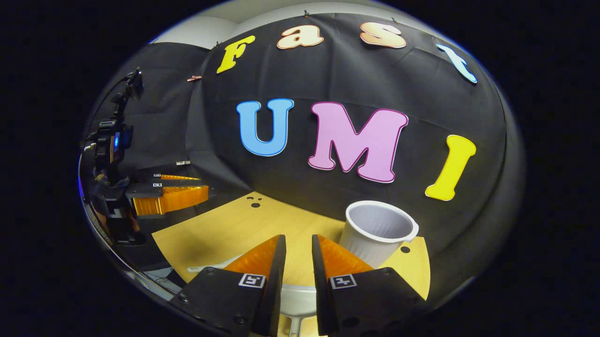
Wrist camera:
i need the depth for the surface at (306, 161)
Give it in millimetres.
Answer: Around 653 millimetres.
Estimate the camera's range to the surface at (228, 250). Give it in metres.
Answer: Around 0.412 metres.
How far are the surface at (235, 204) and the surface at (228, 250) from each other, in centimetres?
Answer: Around 37.0 centimetres.
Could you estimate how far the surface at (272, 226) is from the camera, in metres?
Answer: Around 0.601 metres.
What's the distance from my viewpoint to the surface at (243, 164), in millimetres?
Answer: Around 849 millimetres.
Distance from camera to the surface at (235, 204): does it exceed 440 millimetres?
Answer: Yep.
